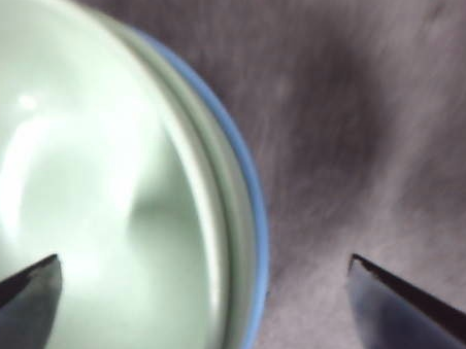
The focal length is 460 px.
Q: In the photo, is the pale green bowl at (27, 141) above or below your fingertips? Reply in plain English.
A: In the photo, the pale green bowl at (27, 141) is above the fingertips.
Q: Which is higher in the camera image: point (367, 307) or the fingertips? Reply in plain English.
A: The fingertips are higher in the camera image.
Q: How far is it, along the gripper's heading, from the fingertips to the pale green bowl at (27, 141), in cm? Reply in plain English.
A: The approach depth from the fingertips to the pale green bowl at (27, 141) is about 5.5 centimeters.
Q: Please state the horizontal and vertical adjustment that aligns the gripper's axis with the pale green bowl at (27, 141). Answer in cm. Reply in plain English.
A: The sideways and vertical offset from the gripper's axis to the pale green bowl at (27, 141) is 6.8 centimeters left and 2.1 centimeters up.
